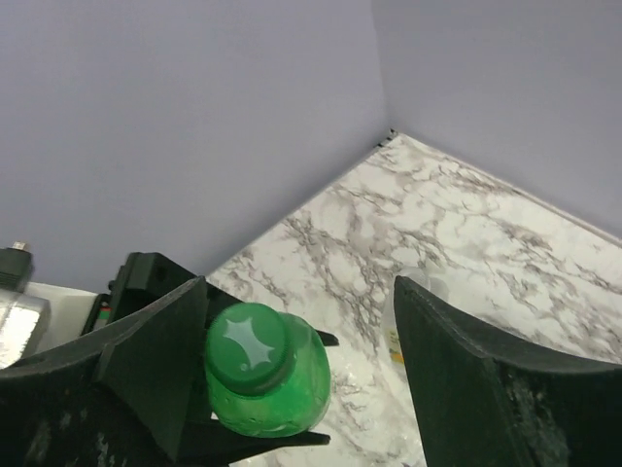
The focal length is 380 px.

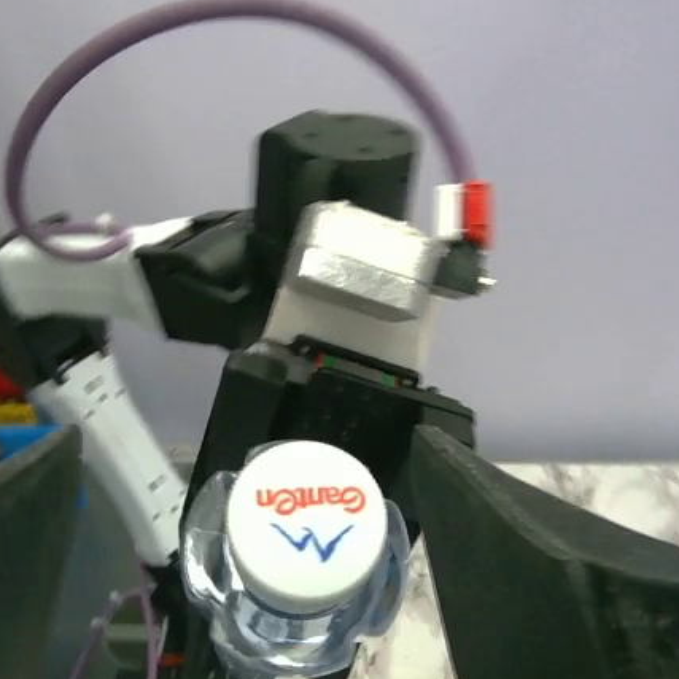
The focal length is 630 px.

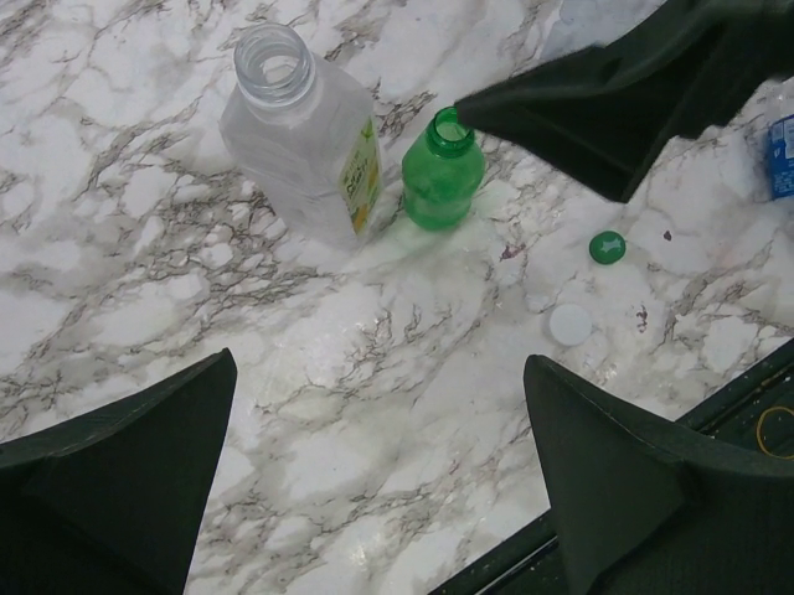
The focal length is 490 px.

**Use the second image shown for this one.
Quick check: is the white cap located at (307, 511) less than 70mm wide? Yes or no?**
Yes

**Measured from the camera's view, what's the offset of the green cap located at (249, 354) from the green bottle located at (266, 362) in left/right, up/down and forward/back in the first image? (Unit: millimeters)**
6mm to the left, then 2mm up, then 1mm forward

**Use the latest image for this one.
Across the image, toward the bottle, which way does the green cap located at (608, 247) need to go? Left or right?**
Left

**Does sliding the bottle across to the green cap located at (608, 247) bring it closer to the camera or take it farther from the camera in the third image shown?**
Farther

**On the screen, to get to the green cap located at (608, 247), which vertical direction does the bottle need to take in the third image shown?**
Down

